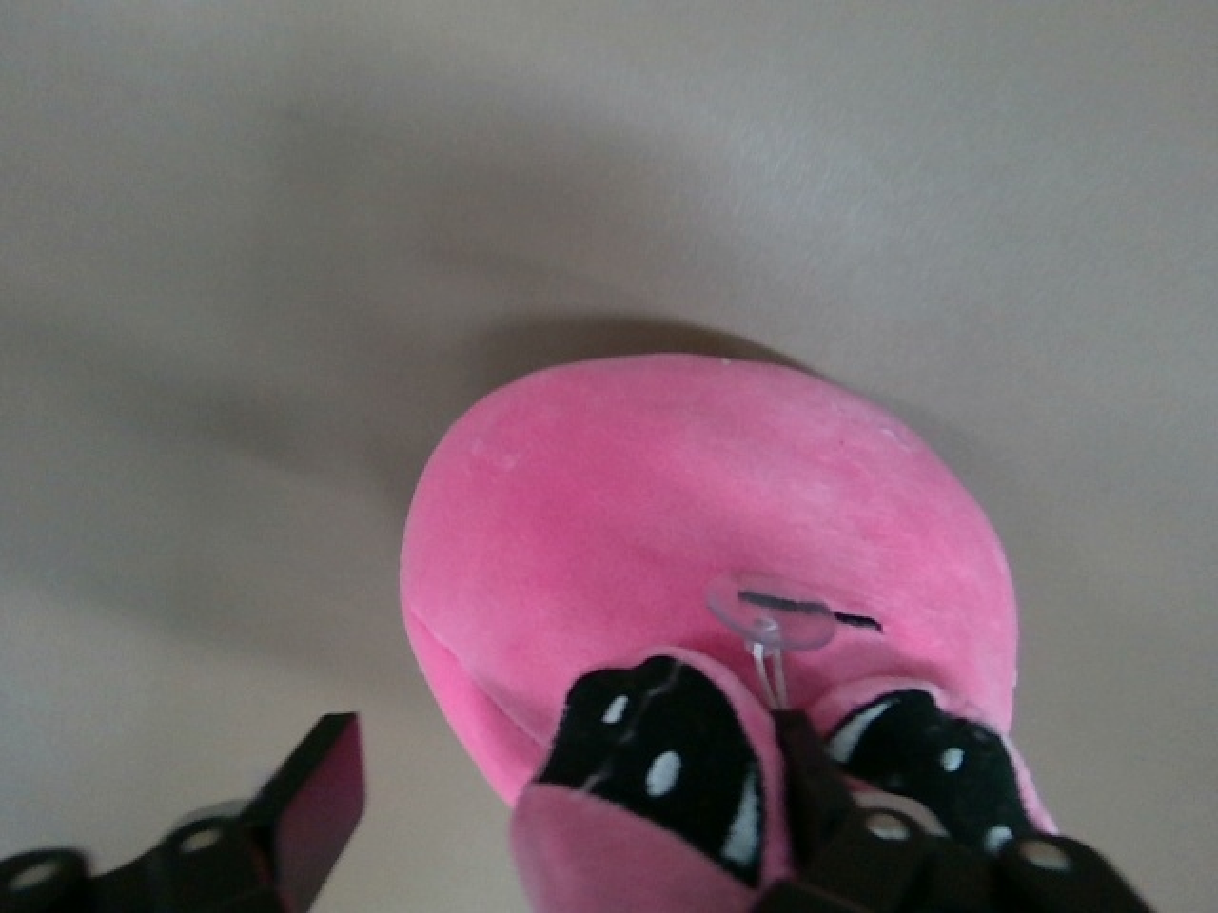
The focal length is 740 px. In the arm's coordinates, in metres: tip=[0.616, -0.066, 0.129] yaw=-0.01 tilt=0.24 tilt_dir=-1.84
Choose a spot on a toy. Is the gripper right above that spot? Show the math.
Toy: at (705, 516)
Spot straight below the gripper: (565, 727)
Gap right in the picture ≈ 0.033 m
Gap up in the picture ≈ 0.033 m
Picture right, in the arm's axes = (cos(yaw), sin(yaw)) = (cos(-0.01), sin(-0.01)) = (1.000, -0.010)
Picture up, in the arm's axes = (-sin(yaw), cos(yaw)) = (0.010, 1.000)
Move = gap right × picture right + gap up × picture up = 0.033 × (1.000, -0.010) + 0.033 × (0.010, 1.000) = (0.033, 0.033) m
Target = tip + move = (0.616, -0.066) + (0.033, 0.033) = (0.649, -0.033) m
Length of the move = √(0.033² + 0.033²) = 0.047 m
Lined up (within 0.02 m)? 0.047 ≥ 0.02, so no
